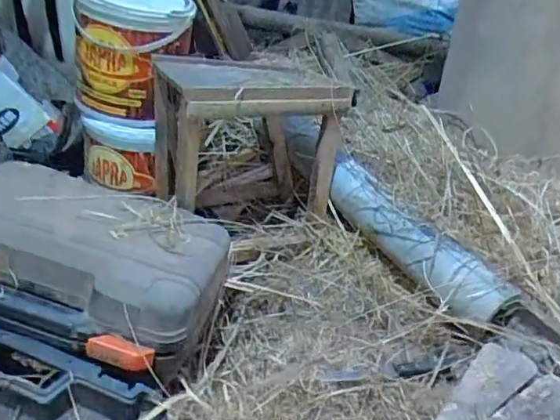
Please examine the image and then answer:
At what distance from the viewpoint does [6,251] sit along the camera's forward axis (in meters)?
0.579

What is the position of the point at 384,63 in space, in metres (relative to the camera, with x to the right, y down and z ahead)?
(0.287, -0.399, 1.466)

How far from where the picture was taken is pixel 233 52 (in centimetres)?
153.2

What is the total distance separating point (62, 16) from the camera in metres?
1.299

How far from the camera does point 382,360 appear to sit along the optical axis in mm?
658

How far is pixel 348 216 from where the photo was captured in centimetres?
85.8

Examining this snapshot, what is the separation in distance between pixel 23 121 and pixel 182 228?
19.40 inches

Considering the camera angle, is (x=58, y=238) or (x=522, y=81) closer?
(x=58, y=238)

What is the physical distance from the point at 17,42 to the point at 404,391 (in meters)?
0.959

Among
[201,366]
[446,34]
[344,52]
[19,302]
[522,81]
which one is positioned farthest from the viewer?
[446,34]

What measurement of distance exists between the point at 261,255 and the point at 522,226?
37.2 cm

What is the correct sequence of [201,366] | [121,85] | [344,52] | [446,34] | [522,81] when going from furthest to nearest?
[446,34], [344,52], [522,81], [121,85], [201,366]

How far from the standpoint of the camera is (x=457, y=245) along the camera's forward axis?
2.390 ft

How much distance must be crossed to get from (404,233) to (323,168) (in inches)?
7.13

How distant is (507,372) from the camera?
0.590 m

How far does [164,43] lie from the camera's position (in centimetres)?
81.0

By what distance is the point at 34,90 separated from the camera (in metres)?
1.036

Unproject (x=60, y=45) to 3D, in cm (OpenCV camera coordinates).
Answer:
(-54.0, -40.4, 133.6)

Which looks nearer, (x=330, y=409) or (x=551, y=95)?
(x=330, y=409)

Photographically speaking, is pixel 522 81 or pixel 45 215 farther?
pixel 522 81

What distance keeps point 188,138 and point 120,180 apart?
145 mm

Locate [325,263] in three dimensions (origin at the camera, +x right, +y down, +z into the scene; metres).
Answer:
(0.069, 0.082, 0.821)

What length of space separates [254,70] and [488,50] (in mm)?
452
